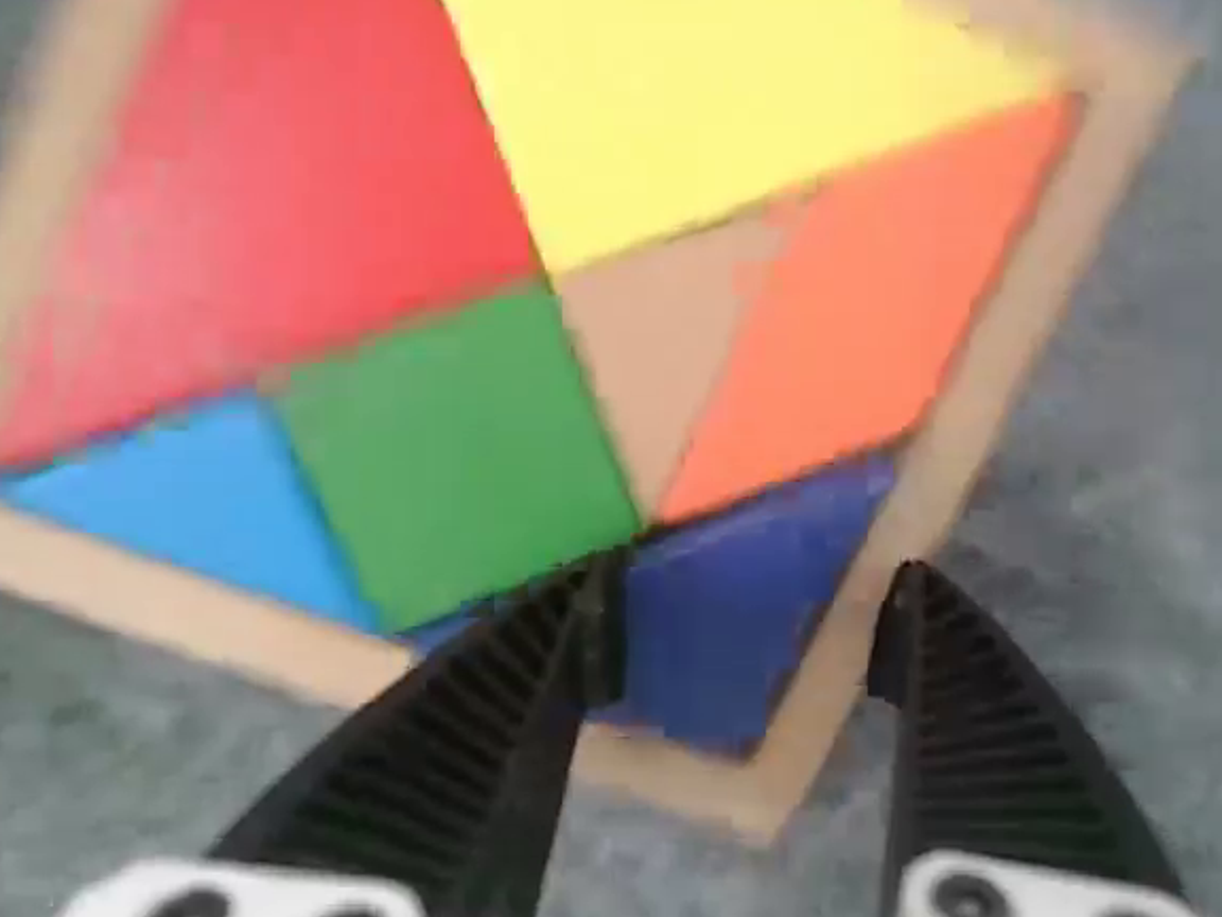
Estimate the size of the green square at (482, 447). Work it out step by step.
Real size: about 3.6 cm
Opposite edges: (322, 511), (593, 404)
Apparent size = sqrt((593 - 322)^2 + (511 - 404)^2) = 291 px
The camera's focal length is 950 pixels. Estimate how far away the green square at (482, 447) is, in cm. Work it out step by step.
Depth = focal length * real size / apparent size = 950 * 3.6 / 291 = 11.8 cm
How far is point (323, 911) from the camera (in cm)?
7.1
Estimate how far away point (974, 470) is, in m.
0.133
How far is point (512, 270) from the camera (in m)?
0.119
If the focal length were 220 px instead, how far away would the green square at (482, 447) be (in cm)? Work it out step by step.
Depth = focal length * real size / apparent size = 220 * 3.6 / 291 = 2.7 cm
